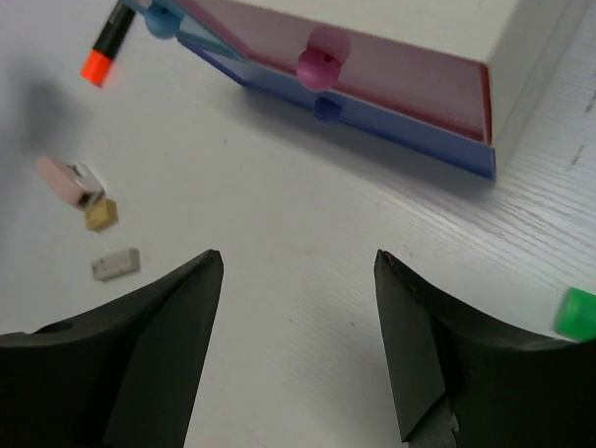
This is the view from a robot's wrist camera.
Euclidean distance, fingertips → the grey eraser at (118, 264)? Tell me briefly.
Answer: 11.1 inches away.
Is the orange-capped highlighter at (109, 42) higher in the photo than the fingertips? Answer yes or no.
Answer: Yes.
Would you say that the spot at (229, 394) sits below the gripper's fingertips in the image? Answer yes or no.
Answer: Yes.
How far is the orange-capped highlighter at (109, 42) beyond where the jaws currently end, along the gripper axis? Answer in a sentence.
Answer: I'd say 12.8 inches.
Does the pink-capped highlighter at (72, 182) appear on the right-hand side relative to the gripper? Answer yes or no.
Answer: No
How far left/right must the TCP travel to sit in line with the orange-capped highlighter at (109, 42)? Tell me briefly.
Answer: Something like 8.6 inches to the left.
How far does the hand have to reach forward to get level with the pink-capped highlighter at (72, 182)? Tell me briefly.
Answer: About 7.3 inches, forward only.
